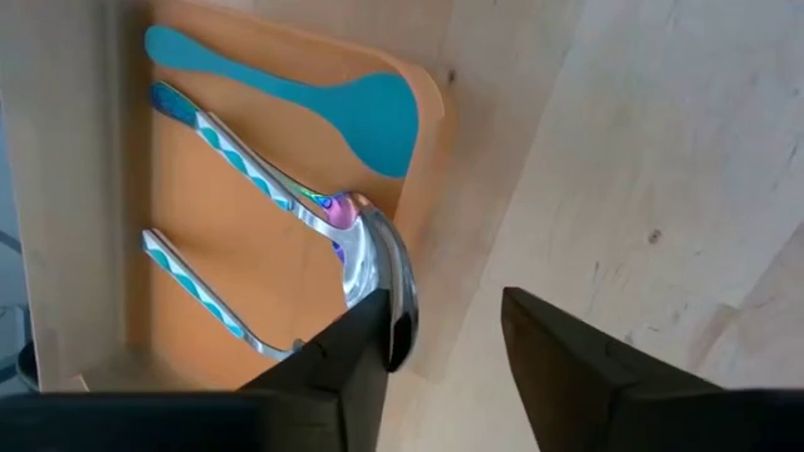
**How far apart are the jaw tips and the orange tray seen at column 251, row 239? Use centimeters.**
Roughly 15.1 centimeters

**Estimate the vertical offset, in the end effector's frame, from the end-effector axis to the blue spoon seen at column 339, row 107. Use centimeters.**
Up by 4.5 centimeters

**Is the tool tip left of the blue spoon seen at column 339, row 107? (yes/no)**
No

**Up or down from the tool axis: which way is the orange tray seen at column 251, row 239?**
Down

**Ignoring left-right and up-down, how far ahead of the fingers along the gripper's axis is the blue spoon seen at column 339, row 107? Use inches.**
Roughly 3.6 inches

